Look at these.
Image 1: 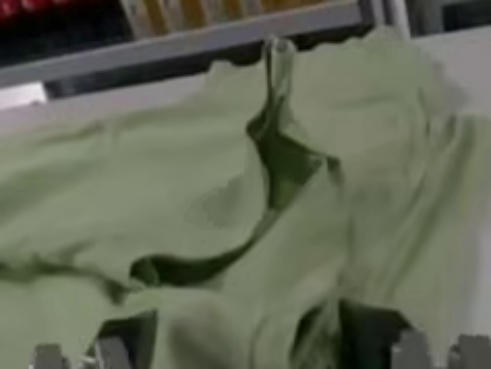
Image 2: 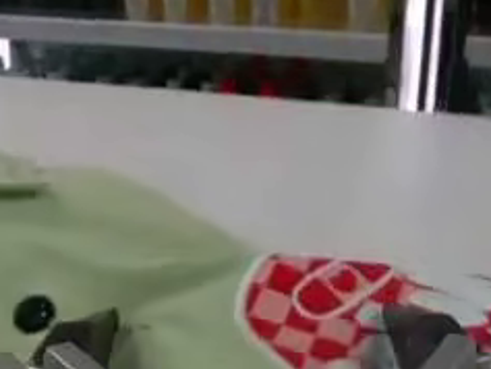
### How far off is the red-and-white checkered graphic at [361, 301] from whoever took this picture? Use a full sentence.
The red-and-white checkered graphic at [361, 301] sits 262 millimetres from the camera.

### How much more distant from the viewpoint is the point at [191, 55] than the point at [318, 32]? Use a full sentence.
The depth gap between the point at [318, 32] and the farther point at [191, 55] is 342 millimetres.

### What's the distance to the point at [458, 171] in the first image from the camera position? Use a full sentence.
The point at [458, 171] in the first image appears at a camera distance of 335 millimetres.

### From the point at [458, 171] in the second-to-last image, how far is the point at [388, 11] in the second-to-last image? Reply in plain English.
Straight-line distance, the point at [458, 171] in the second-to-last image to the point at [388, 11] in the second-to-last image: 693 millimetres.

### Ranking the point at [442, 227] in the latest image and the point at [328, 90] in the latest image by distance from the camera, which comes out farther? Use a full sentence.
Given the point at [442, 227] in the latest image and the point at [328, 90] in the latest image, the farther one from the lens is the point at [328, 90] in the latest image.

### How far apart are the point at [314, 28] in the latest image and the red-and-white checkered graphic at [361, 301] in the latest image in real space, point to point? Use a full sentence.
Measured in 3D, the distance from the point at [314, 28] in the latest image to the red-and-white checkered graphic at [361, 301] in the latest image is 799 millimetres.

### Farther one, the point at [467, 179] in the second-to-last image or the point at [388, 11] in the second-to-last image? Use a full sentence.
Of the two, the point at [467, 179] in the second-to-last image and the point at [388, 11] in the second-to-last image, the farther is the point at [388, 11] in the second-to-last image.

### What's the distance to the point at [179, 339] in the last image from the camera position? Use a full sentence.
The estimated depth of the point at [179, 339] in the last image from the camera is 259 millimetres.

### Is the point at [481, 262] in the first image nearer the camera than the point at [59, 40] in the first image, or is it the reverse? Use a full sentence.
Comparing the point at [481, 262] in the first image and the point at [59, 40] in the first image, the smaller distance from the camera belongs to the point at [481, 262] in the first image.

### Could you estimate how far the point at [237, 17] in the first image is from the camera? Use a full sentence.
The picture puts the point at [237, 17] in the first image at a depth of 1163 millimetres.

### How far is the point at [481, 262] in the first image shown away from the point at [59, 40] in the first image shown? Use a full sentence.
Taking depth into account, the point at [481, 262] in the first image shown and the point at [59, 40] in the first image shown are 1168 millimetres apart.

